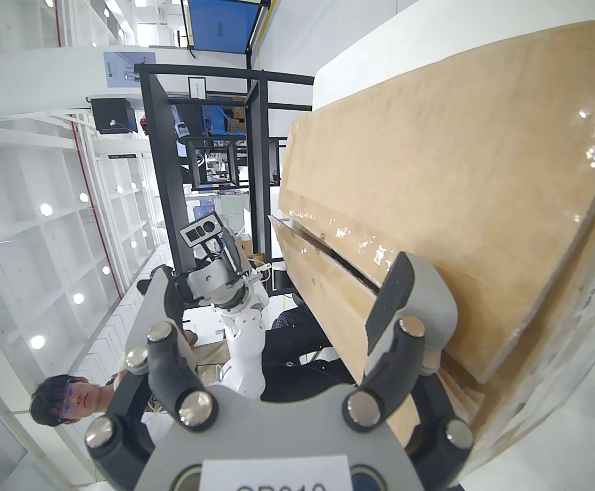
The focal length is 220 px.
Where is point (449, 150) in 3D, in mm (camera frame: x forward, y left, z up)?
(100, -75, 44)

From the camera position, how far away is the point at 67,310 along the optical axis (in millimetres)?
3488

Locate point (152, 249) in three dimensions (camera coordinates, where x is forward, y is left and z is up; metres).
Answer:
(5.525, 3.354, -0.091)

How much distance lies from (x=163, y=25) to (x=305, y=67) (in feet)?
10.94

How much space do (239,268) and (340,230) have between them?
166mm

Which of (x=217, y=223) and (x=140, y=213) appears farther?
(x=140, y=213)

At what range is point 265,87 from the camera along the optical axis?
69.2cm

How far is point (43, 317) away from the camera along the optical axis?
3.06 meters

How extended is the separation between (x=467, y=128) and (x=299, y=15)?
283.8 cm

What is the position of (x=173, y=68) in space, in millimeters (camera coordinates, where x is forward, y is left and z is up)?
(601, 322, 501)

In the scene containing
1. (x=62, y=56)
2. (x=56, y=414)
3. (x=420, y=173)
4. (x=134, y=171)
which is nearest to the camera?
(x=420, y=173)

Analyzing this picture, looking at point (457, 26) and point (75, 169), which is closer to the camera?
point (457, 26)

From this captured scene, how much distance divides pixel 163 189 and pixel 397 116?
0.74 m

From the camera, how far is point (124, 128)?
3048 millimetres

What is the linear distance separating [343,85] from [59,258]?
4870mm

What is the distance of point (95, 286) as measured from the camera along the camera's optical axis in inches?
164.23

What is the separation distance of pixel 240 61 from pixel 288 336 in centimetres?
426.8

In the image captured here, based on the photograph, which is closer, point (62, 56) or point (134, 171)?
point (62, 56)

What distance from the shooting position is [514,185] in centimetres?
7.5

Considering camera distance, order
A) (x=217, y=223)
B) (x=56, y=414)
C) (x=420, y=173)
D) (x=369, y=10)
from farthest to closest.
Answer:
(x=369, y=10)
(x=56, y=414)
(x=217, y=223)
(x=420, y=173)

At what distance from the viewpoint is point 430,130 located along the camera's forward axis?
0.11 meters

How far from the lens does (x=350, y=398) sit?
0.191ft

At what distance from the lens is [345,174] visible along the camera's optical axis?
0.577 feet
